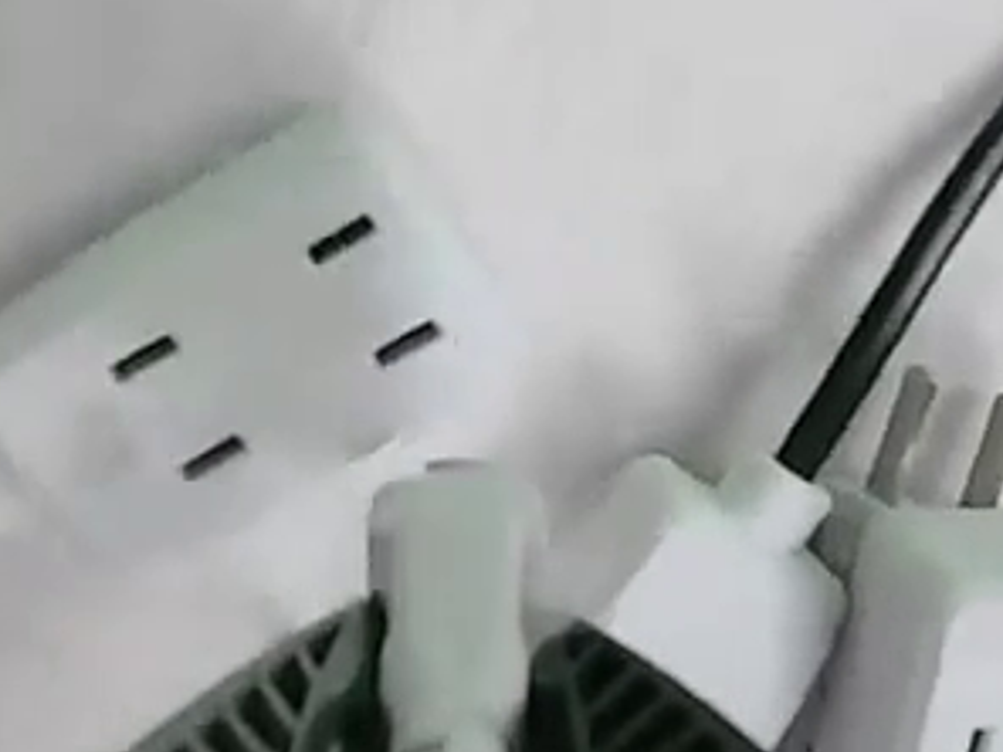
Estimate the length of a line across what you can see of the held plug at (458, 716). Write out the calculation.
Actual size ≈ 1.1 cm
Opposite edges: (384, 716), (520, 716)
Apparent size = 520 − 384 = 136 px
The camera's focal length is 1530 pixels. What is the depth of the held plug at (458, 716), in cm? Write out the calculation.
Depth = focal length × actual size / apparent size = 1530 × 1.1 / 136 = 12.4 cm
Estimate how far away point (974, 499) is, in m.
0.190
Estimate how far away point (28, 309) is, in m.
0.163
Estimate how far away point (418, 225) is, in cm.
16.0
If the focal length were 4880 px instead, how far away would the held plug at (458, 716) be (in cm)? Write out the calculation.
Depth = focal length × actual size / apparent size = 4880 × 1.1 / 136 = 39.5 cm
